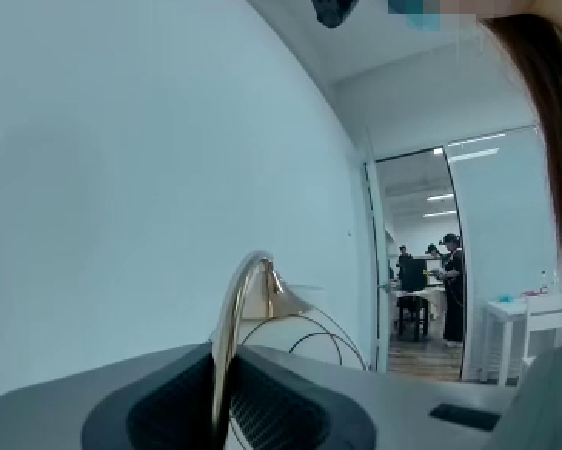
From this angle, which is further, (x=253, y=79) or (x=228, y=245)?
(x=253, y=79)

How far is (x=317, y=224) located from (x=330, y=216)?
0.223 metres

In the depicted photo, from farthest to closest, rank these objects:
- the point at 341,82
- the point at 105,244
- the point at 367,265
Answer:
the point at 341,82
the point at 367,265
the point at 105,244

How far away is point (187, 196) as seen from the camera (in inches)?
19.30

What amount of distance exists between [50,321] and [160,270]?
0.221 metres

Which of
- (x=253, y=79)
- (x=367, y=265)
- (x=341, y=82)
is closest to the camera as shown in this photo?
(x=253, y=79)

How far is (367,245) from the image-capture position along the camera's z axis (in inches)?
93.62

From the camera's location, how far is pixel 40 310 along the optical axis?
214 mm

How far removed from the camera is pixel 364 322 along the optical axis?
205.5cm

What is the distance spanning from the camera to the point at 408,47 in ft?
6.902

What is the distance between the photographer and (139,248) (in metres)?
0.376

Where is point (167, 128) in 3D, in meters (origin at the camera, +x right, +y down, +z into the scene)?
(-0.248, -0.221, 0.456)

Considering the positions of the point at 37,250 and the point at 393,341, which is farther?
the point at 393,341

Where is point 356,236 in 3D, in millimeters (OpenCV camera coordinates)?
(630, 95, 1963)

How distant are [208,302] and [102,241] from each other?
0.940 ft

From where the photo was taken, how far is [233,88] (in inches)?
27.67

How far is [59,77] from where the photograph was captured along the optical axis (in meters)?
0.247

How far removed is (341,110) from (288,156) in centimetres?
209.7

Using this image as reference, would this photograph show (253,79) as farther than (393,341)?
No

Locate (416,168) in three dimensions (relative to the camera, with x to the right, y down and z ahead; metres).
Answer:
(1.582, -0.631, 2.591)

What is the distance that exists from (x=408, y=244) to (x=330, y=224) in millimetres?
2573

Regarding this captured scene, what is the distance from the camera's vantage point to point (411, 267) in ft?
10.718

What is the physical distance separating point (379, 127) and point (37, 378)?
3.014m
